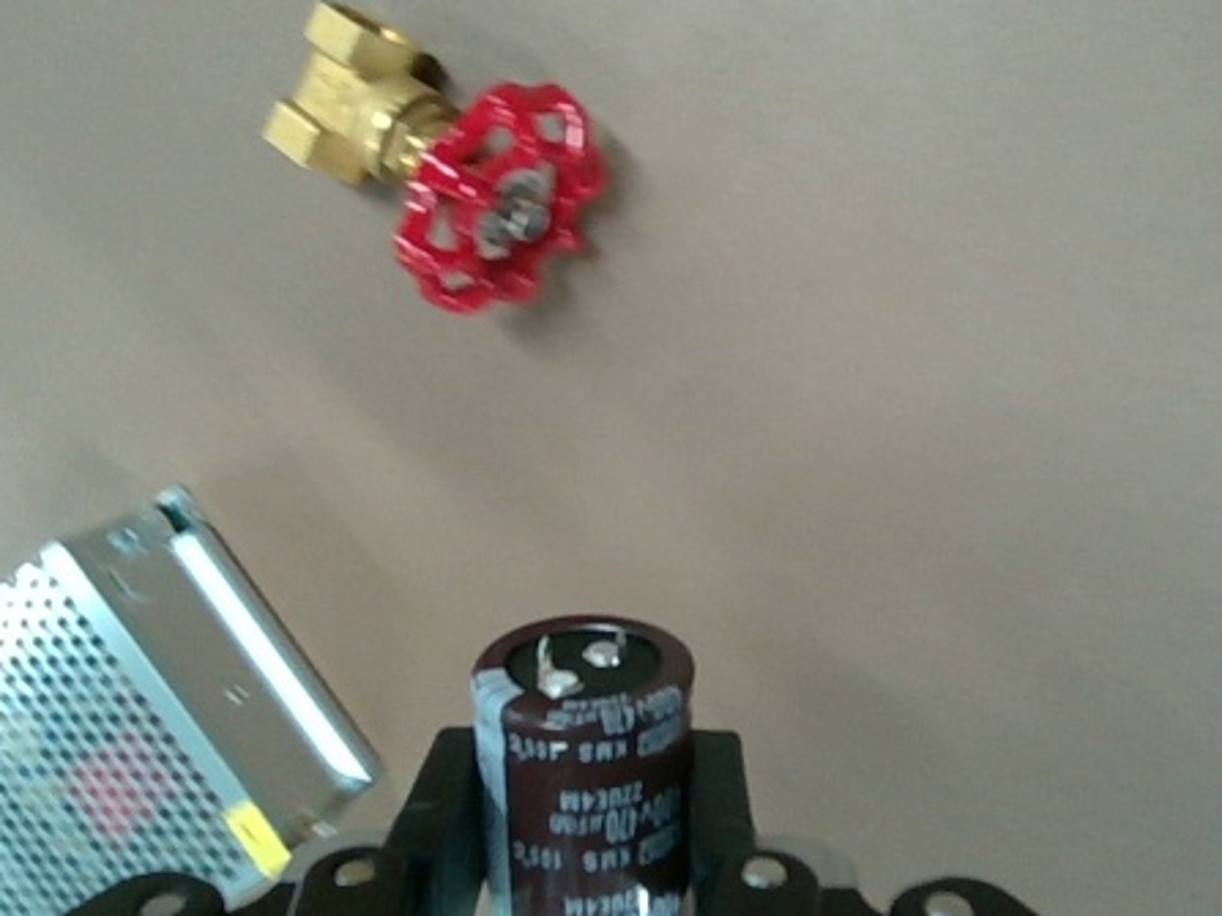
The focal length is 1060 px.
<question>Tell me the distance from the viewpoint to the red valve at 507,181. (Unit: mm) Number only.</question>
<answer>207</answer>
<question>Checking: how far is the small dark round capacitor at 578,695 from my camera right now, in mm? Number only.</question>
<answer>138</answer>
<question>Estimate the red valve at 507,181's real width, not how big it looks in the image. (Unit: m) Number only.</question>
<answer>0.049</answer>
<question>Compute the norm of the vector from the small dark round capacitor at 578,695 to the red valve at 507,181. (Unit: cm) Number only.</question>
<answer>10.9</answer>
